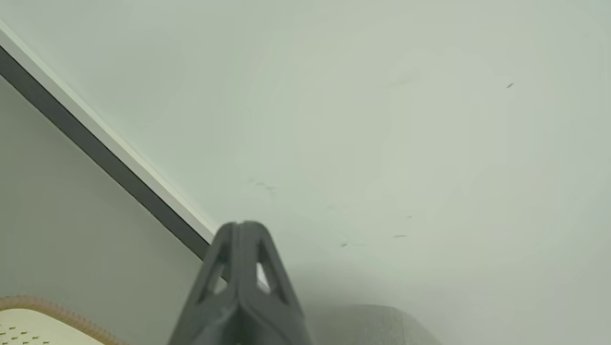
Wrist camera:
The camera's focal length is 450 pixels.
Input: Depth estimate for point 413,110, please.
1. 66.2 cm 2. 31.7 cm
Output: 1.
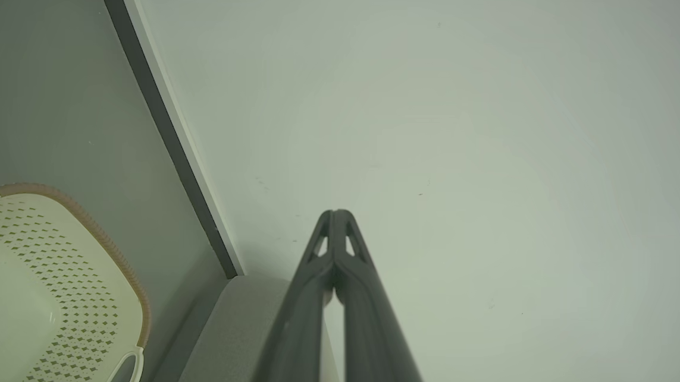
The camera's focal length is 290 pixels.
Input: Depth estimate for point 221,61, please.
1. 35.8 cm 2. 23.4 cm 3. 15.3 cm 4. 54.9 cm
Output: 4.
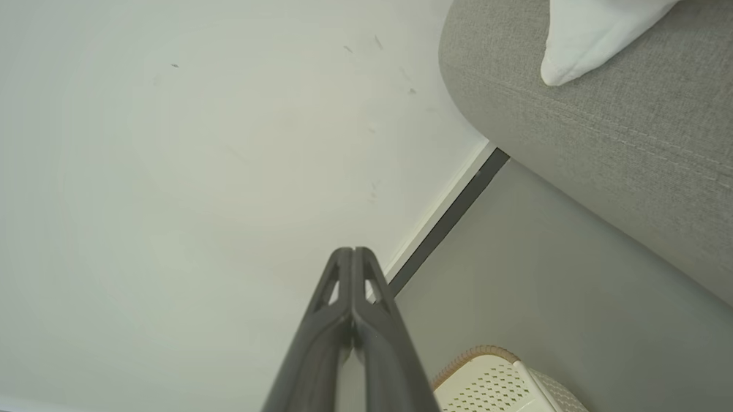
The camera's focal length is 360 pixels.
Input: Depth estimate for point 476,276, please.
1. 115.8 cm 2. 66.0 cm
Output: 2.
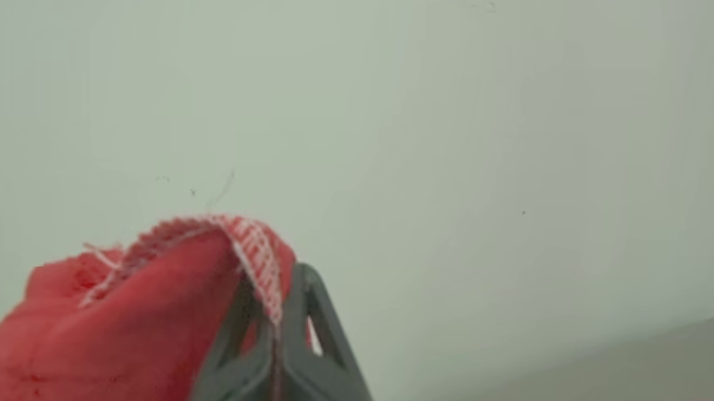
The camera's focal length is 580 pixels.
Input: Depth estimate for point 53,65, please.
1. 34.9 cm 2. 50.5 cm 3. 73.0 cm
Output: 2.
